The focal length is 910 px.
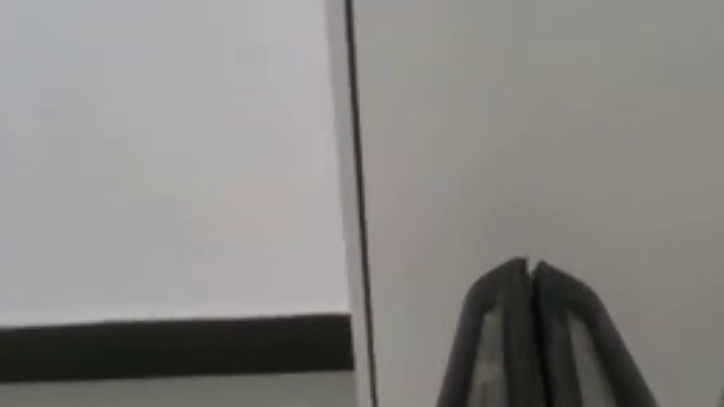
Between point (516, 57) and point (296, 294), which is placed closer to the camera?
point (516, 57)

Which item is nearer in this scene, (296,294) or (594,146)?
(594,146)

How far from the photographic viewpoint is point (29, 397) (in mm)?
919

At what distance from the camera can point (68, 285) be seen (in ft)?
2.872

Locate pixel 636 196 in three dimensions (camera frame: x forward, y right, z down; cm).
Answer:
(50.7, 15.5, -0.4)

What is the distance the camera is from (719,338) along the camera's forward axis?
0.570m

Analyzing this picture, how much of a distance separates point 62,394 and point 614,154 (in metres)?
0.644

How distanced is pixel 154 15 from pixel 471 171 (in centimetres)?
35.3

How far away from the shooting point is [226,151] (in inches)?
31.55

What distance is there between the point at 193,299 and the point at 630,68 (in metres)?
0.535

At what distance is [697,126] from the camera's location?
485 mm

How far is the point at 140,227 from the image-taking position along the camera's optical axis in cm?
84.0

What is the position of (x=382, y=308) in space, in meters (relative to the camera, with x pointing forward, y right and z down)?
(0.539, 0.013, 0.062)

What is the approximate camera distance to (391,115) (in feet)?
1.544

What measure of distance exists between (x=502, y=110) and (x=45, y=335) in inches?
23.19

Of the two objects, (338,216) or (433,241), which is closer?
(433,241)

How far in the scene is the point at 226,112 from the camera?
2.569ft

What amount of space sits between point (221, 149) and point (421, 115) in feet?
1.179

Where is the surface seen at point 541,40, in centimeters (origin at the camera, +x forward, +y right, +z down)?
(45.5, 8.8, -7.9)

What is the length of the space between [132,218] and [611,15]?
51.5cm

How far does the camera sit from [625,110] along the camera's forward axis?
477 millimetres
